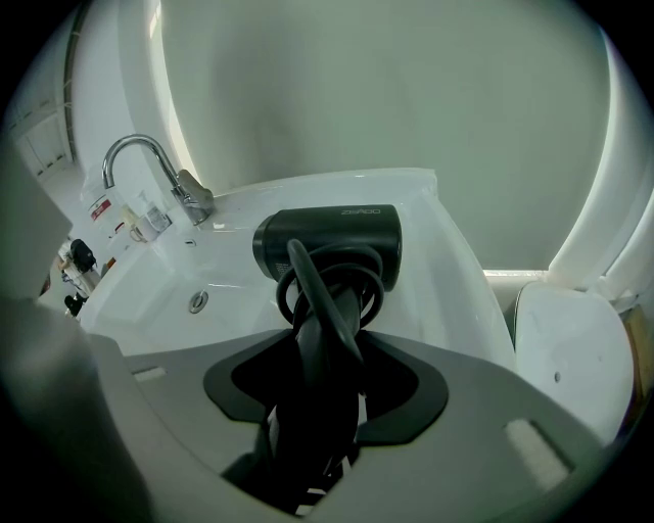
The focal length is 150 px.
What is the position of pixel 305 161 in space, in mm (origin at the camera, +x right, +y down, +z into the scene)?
(-60, -251, 362)

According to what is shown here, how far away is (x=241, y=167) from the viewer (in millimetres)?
402

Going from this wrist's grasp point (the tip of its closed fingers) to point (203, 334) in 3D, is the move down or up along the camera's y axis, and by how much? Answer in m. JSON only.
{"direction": "down", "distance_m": 0.116}

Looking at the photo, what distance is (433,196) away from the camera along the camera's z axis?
208 mm

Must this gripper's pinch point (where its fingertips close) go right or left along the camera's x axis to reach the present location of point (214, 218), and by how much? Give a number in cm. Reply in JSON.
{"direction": "left", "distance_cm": 26.3}

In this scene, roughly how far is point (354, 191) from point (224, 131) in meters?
0.444

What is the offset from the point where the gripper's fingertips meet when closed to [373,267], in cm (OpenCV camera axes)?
(4.2, -4.6, 0.9)

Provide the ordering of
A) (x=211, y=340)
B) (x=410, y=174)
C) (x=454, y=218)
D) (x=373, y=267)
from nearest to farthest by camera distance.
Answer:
(x=373, y=267) < (x=410, y=174) < (x=211, y=340) < (x=454, y=218)

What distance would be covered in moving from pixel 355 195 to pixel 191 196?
0.338m

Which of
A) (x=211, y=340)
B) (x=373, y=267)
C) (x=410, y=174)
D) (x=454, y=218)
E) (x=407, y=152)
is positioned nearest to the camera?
(x=373, y=267)

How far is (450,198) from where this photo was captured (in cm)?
32.5

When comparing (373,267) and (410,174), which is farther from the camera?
(410,174)

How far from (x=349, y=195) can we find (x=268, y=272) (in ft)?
0.579

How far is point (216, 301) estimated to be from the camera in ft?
1.014

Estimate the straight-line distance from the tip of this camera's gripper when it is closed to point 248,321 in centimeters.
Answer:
22.7

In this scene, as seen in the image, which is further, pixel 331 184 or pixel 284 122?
pixel 284 122

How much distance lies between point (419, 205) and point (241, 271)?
0.350m

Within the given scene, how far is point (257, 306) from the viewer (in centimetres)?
27.9

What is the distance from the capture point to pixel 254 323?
0.260m

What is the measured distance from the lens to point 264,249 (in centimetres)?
13.1

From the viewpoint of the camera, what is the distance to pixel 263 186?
28.1cm

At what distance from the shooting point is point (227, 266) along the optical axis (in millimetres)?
303

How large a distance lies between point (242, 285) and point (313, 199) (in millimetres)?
234

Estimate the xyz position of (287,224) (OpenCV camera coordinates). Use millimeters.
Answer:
(-35, -30, 131)

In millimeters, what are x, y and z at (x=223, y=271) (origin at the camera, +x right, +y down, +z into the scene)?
(-238, 30, 312)

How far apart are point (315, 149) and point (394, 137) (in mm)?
189
